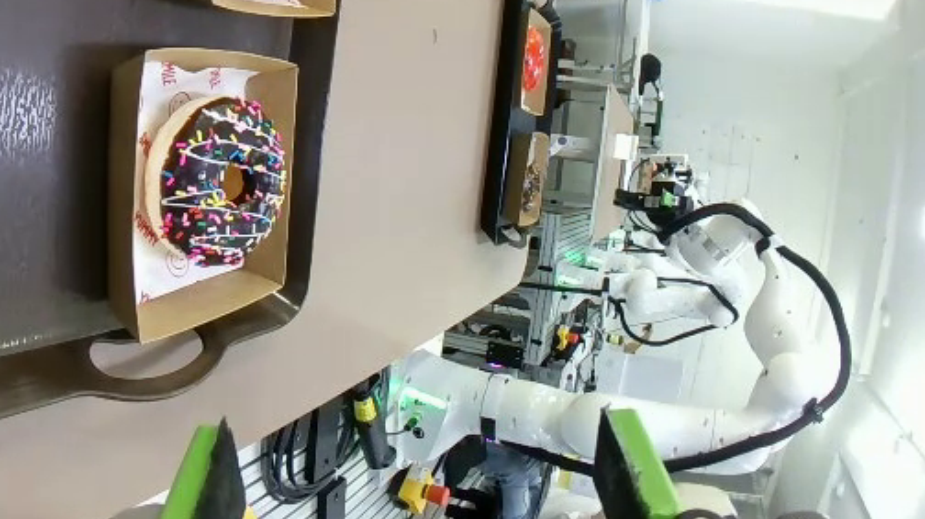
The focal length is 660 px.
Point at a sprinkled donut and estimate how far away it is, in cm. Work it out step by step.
Position in the image: (211, 134)
Edges: (214, 98), (214, 265)
Size in the image = 265 − 98 = 167 px
Physical size ≈ 9.1 cm
Depth = focal length × physical size ÷ size in the image = 660 × 9.1 ÷ 167 = 36.0 cm
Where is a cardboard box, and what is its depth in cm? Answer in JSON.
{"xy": [184, 309], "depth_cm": 34.9}
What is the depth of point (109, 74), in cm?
30.5
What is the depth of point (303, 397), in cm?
53.5
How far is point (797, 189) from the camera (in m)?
4.178
